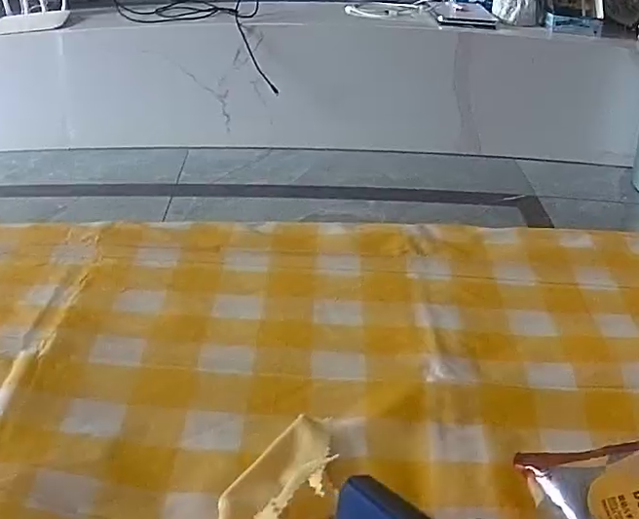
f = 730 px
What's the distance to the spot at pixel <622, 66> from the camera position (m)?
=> Its depth is about 1.54m.
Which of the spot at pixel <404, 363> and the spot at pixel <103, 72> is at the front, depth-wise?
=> The spot at pixel <404, 363> sits closer.
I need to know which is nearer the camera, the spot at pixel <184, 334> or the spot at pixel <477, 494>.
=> That would be the spot at pixel <477, 494>.
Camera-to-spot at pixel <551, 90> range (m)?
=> 1.57m or so.
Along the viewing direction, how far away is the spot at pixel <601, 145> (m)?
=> Approximately 1.63m.
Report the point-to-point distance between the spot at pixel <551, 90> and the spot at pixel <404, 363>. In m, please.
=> About 1.35m apart.
